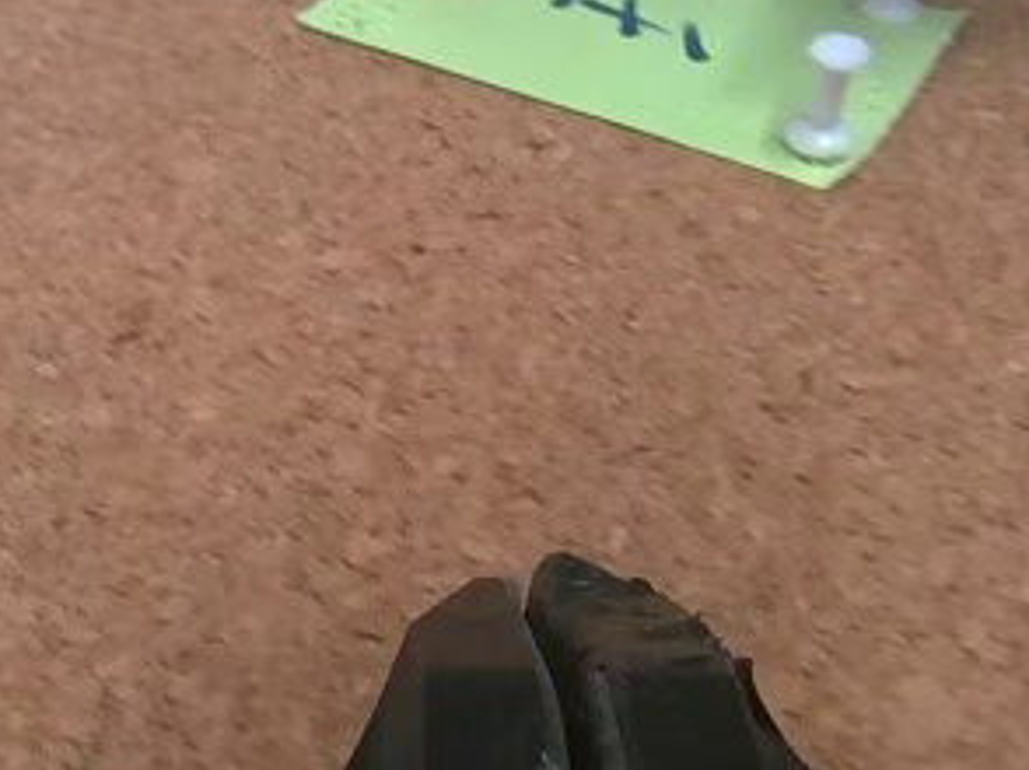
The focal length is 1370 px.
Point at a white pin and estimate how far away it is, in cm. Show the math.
Location: (820, 134)
Opposite edges: (814, 160), (840, 33)
Size in the image = √((840 − 814)² + (160 − 33)²) = 130 px
True size ≈ 1.4 cm
Distance = focal length × true size ÷ size in the image = 1370 × 1.4 ÷ 130 = 14.8 cm
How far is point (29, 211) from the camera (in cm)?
14.6
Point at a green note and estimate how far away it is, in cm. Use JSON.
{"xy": [666, 36], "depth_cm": 17.2}
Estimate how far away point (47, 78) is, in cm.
16.5
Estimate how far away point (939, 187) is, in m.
0.150
